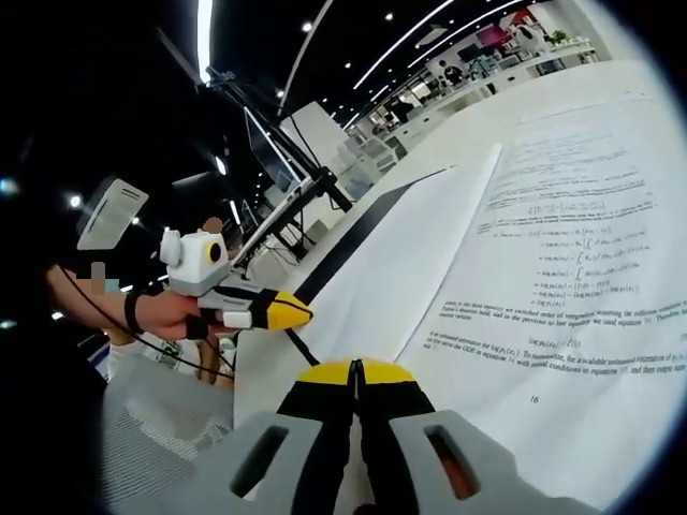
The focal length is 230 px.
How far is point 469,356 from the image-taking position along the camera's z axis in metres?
0.086

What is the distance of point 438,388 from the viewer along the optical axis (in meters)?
0.084

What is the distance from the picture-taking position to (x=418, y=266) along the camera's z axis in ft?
0.566

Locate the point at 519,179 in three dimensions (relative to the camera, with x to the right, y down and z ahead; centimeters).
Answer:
(14.1, -7.0, 14.5)

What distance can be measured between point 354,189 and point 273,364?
411.9 centimetres

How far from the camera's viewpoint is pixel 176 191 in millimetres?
1141

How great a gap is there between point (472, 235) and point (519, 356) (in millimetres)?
101

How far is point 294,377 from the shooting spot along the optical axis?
0.184 meters

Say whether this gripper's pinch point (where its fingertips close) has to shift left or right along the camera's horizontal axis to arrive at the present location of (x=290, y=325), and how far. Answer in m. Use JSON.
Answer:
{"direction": "left", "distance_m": 0.071}

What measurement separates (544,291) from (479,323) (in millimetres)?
37

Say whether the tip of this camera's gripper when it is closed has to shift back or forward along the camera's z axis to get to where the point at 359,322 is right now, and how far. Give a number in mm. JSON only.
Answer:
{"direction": "forward", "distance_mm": 47}

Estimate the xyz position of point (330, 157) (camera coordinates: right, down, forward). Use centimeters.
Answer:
(-43.2, -204.4, 405.5)

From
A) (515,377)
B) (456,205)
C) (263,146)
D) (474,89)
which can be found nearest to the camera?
(515,377)

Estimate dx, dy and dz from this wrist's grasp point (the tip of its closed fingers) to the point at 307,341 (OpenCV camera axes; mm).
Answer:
(-48, 16, 85)

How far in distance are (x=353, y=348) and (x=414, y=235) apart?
125 mm

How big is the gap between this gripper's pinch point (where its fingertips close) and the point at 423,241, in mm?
122

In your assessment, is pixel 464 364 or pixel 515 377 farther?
pixel 464 364

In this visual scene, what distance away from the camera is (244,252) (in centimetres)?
46.2

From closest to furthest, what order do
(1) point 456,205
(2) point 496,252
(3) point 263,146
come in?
(2) point 496,252, (1) point 456,205, (3) point 263,146

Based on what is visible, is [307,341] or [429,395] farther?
[307,341]

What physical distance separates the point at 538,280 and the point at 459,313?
4.6 centimetres

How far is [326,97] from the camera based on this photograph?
427.3 centimetres

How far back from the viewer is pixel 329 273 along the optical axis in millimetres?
330

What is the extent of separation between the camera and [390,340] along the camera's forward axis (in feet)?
0.434

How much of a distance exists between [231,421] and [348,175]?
14.190 feet

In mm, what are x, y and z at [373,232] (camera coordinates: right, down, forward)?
(29, -43, 319)

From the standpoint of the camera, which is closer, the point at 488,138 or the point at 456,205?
the point at 456,205
